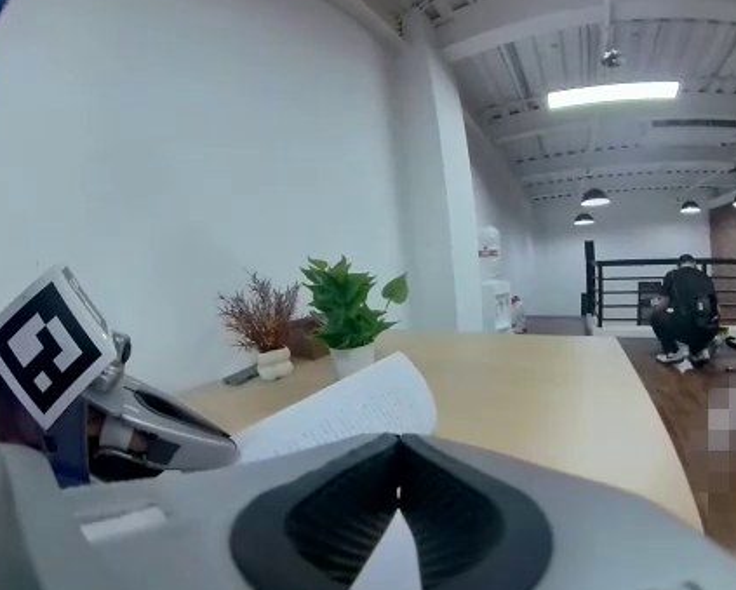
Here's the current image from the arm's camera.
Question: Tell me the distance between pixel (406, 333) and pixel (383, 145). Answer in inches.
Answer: Approx. 42.7in.

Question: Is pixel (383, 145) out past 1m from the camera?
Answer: Yes.

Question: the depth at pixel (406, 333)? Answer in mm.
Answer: Approx. 1024mm.

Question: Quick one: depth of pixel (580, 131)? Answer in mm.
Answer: Approx. 2783mm.

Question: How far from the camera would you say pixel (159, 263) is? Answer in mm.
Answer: Approx. 621mm.

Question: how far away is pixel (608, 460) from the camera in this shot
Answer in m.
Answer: Approx. 0.204m.

